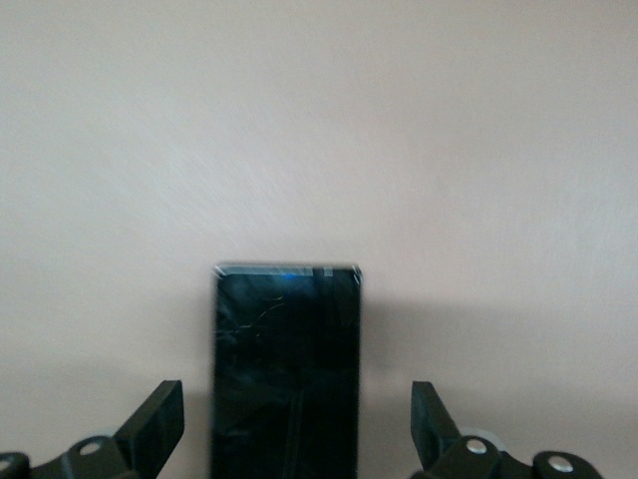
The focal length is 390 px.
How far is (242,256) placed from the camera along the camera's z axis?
0.630 feet

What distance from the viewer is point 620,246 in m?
0.21

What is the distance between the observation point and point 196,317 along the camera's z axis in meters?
0.19

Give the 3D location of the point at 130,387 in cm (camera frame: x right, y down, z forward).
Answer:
(-9.4, 7.1, 18.8)

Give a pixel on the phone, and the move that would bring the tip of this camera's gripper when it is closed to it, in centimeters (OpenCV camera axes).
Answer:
(287, 370), offset (-0.3, -1.2, -1.3)

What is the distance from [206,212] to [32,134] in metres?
0.09

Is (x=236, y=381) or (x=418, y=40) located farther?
(x=418, y=40)

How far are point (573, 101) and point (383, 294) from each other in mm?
146

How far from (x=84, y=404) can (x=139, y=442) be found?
0.10 meters

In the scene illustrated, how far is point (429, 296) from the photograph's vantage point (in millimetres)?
199

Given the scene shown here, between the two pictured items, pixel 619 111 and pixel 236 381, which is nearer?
pixel 236 381

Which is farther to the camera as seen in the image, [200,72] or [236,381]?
[200,72]

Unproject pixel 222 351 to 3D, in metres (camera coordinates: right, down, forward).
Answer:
(-0.039, 0.042, 0.152)

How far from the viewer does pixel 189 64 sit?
19.1cm

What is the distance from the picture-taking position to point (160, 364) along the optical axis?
19.0cm

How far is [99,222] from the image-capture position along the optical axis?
18.8 cm

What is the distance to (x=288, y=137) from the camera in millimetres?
194

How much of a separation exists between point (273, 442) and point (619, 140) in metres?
0.23
